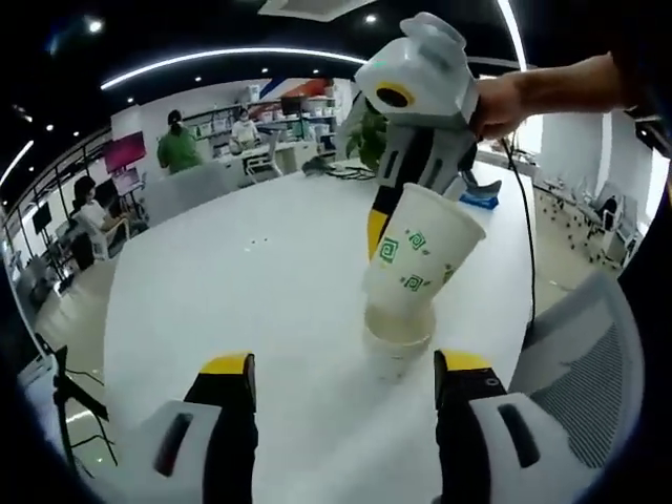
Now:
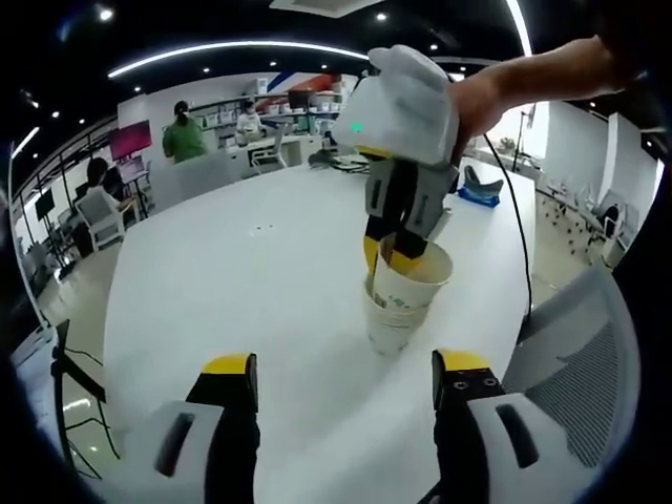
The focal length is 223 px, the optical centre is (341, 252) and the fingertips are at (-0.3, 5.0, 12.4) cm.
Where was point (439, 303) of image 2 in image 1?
[442, 310]
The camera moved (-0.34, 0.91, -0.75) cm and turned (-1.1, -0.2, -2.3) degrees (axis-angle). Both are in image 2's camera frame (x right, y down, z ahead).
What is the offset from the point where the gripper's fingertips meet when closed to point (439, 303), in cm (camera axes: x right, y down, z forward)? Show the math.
Match in image 1: (442, 310)
Lens distortion: small
Corrected for the turn = (442, 310) rotated by (1.1, 0.2, 2.3) degrees = (440, 310)
Parallax in y = 310 − 303 = 7 px, too small to triangulate
Estimated depth ≈ 33.5 cm
Right of the camera ≈ 16.1 cm
Down from the camera ≈ 8.5 cm
From the fingertips = (right, down, depth) − fingertips = (16.1, 8.5, 33.5) − (-0.3, 5.0, 12.4) = (16.4, 3.5, 21.1) cm
Between the fingers? no
